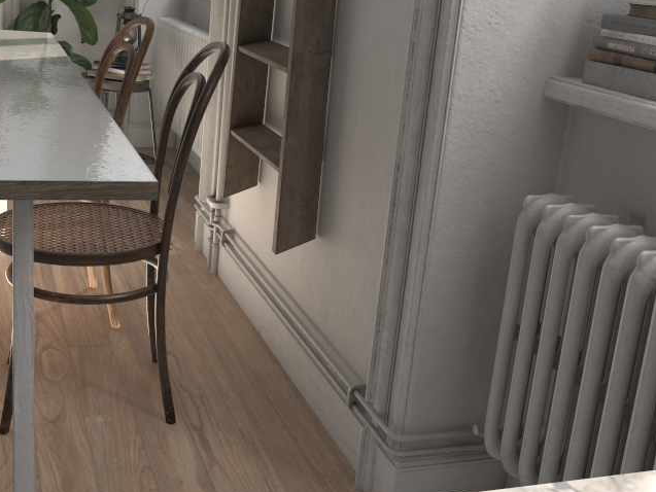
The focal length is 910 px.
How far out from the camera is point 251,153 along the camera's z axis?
2828mm

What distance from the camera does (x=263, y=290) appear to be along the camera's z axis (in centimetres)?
275

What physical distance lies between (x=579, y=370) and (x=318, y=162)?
38.4 inches

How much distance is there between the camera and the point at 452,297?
6.14 ft

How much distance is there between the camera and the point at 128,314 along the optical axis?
9.43 ft

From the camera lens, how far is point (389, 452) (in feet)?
6.35

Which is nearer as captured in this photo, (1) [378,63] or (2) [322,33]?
(1) [378,63]

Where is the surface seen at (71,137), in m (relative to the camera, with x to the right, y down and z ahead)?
(-0.46, -0.20, 1.63)

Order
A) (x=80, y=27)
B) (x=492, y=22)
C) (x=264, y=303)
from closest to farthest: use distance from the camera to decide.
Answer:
(x=492, y=22)
(x=264, y=303)
(x=80, y=27)

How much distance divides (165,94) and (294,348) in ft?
8.43

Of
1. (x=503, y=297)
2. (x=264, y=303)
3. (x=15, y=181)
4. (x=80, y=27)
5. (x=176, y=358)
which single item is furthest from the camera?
(x=80, y=27)

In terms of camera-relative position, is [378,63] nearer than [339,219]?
Yes

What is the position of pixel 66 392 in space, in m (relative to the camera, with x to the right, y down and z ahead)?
(-0.67, 0.38, 2.35)

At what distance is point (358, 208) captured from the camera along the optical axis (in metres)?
2.14

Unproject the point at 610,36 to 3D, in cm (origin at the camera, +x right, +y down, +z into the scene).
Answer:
(52, -39, 168)

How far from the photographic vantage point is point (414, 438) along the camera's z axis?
1.93m

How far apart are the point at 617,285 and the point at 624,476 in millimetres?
1145

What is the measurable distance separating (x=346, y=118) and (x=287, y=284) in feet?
2.05

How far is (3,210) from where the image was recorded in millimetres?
3192

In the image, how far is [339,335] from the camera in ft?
7.45

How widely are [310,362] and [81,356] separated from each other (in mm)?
659

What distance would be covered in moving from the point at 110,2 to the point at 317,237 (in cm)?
343

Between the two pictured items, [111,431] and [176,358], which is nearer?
[111,431]
